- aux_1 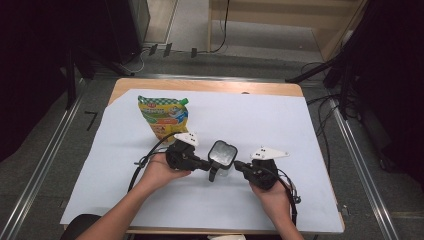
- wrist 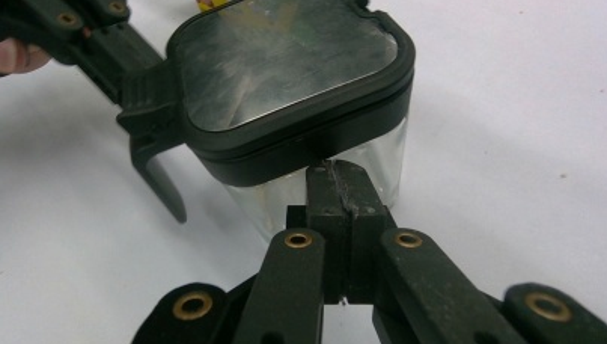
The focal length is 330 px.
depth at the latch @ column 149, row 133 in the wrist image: 122 mm
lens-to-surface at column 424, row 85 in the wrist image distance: 202 mm
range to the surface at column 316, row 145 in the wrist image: 90 mm
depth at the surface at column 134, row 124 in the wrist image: 118 mm
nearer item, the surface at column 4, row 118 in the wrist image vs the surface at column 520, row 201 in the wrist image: the surface at column 520, row 201 in the wrist image
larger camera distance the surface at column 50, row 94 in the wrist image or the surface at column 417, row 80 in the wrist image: the surface at column 50, row 94 in the wrist image
